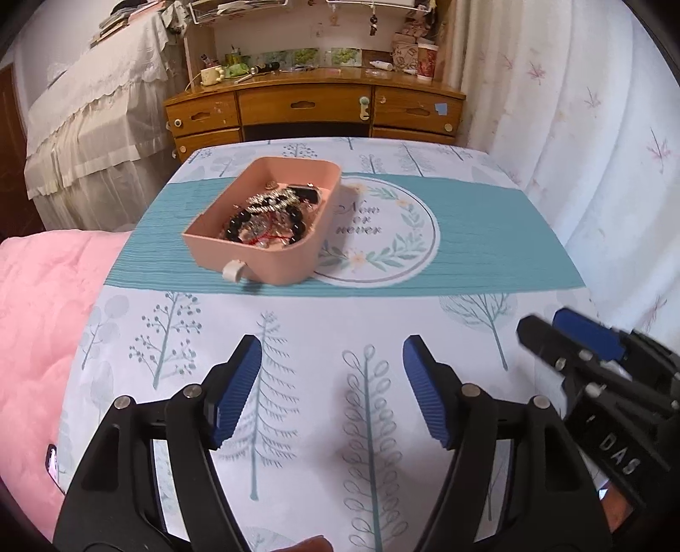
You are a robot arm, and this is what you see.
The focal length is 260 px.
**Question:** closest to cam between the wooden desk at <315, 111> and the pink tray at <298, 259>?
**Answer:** the pink tray

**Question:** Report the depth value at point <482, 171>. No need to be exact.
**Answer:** 0.43 meters

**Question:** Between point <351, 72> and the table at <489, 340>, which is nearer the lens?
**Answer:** the table at <489, 340>

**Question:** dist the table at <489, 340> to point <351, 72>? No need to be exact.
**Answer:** 1.07 meters

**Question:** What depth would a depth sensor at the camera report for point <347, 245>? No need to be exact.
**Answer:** 0.28 meters

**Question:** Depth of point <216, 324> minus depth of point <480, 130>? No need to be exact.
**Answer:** -0.47 meters

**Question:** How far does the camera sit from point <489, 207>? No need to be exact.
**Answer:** 0.35 meters

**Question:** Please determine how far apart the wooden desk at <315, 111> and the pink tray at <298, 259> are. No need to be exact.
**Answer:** 0.81 meters

